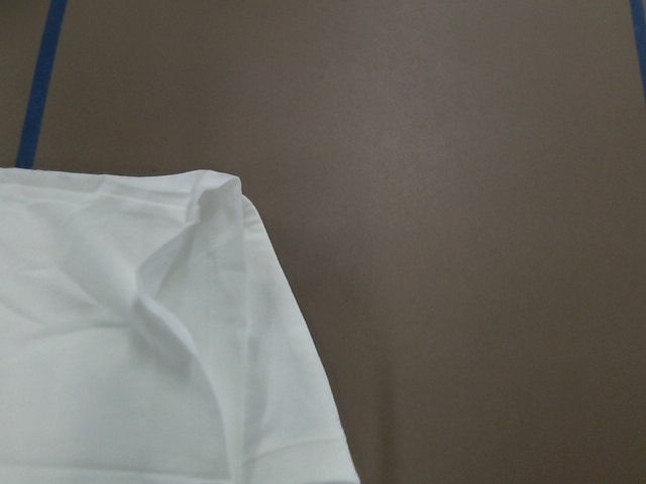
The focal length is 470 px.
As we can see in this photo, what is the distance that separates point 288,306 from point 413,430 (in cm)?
9.4

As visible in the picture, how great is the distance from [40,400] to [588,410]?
292mm

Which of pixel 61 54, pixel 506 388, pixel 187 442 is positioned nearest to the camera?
pixel 187 442

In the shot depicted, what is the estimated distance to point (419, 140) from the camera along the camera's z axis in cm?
29.6

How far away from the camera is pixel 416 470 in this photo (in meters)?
0.244

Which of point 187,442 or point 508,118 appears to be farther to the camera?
point 508,118

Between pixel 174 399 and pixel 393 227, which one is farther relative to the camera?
pixel 393 227

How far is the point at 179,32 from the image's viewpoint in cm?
30.0

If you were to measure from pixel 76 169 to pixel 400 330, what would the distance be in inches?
8.19

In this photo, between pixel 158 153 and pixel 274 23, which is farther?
pixel 274 23

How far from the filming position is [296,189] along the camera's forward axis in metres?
0.279

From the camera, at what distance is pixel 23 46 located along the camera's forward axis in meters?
0.288

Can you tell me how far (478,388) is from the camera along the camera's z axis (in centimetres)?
25.8

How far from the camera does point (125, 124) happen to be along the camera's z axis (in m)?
0.281

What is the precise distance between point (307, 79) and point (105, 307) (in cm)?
18.3

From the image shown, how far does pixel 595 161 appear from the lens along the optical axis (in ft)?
0.995

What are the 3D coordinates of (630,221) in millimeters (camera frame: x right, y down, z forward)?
(193, -12, 294)

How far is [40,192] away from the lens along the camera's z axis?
10.38 inches

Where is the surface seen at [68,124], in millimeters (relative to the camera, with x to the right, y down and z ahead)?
(-152, -69, 277)

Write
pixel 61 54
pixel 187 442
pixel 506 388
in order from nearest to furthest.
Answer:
pixel 187 442 < pixel 506 388 < pixel 61 54

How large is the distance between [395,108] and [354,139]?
0.036 meters

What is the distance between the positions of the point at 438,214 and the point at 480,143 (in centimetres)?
5.8

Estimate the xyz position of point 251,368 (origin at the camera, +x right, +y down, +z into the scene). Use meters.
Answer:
(-0.038, 0.068, 0.247)
